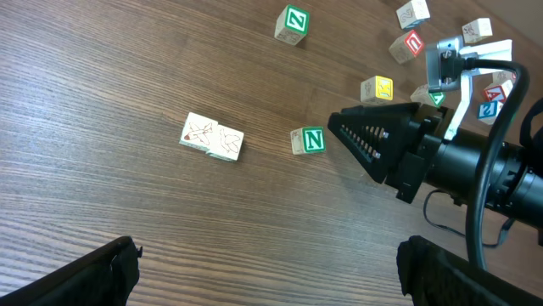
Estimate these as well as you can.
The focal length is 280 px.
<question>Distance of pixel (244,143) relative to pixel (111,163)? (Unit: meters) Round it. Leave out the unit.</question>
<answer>0.14</answer>
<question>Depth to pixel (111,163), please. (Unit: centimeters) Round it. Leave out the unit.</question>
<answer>27</answer>
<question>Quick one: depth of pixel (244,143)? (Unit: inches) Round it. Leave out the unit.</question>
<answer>13</answer>
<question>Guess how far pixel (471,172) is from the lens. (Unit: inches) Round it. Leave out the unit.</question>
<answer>8</answer>
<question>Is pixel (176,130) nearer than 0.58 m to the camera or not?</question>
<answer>yes</answer>
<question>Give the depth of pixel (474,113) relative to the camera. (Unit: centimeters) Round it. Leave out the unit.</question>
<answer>48</answer>
